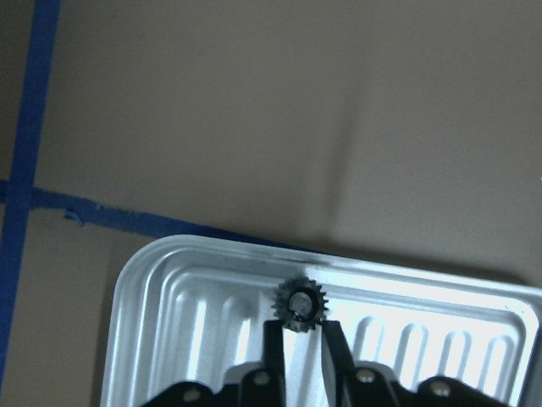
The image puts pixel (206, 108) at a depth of 6.5 inches.
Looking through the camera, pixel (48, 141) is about 6.4 inches away.
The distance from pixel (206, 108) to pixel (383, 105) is 2.9 inches.
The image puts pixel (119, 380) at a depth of 6.8 inches.
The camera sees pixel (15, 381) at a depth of 6.9 inches.
